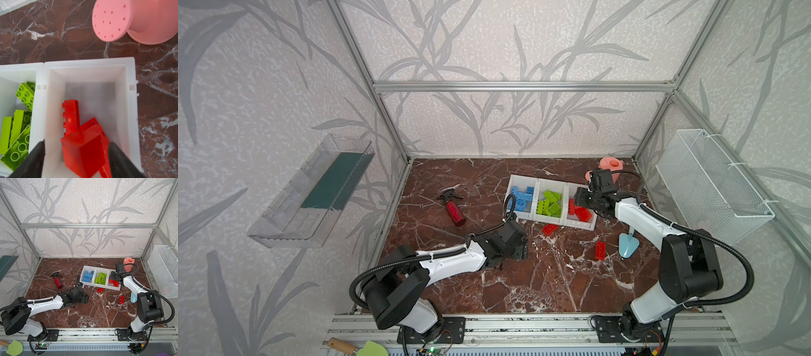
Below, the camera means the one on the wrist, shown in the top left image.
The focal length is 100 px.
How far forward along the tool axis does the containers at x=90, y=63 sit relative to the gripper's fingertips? 7.0 cm
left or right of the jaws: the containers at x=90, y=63 Right
